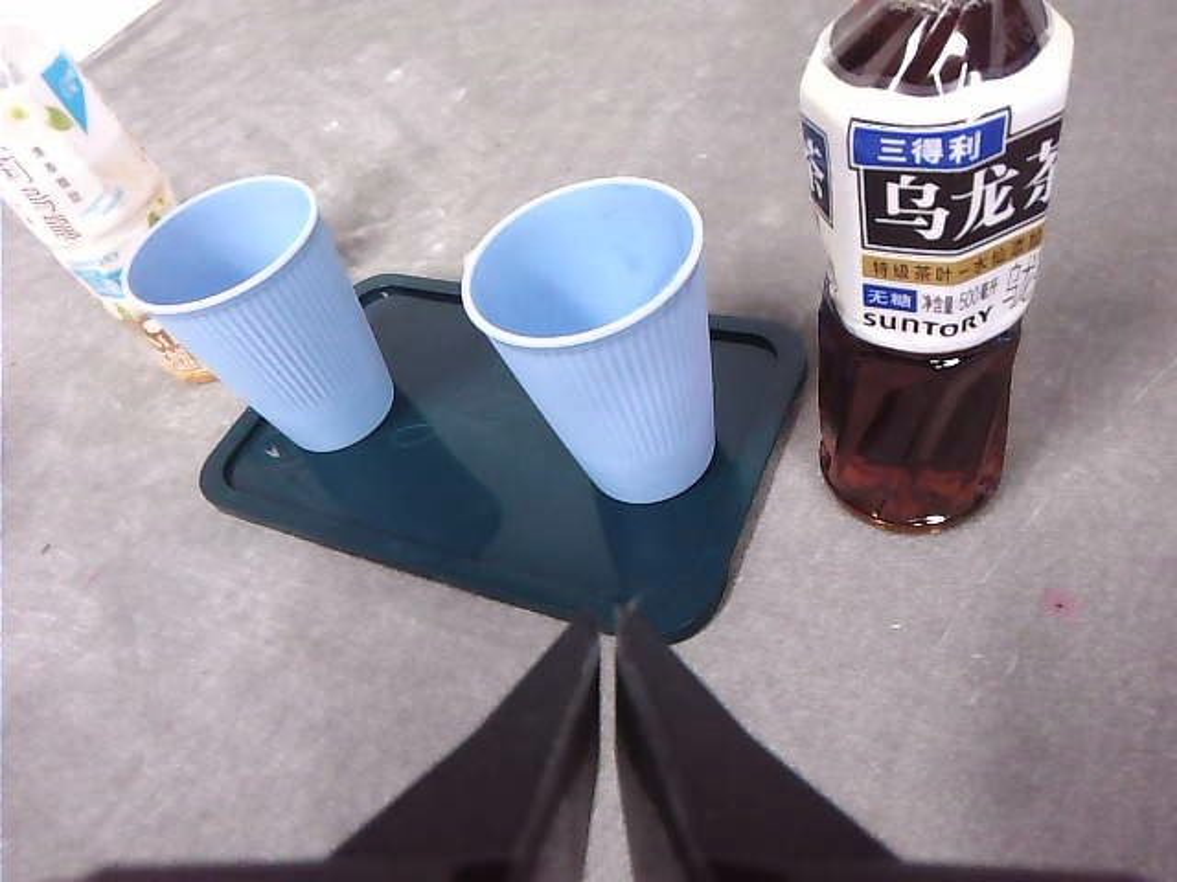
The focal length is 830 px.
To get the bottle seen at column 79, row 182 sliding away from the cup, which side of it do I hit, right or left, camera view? Right.
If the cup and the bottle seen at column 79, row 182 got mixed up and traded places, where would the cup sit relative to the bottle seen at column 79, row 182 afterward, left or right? Left.
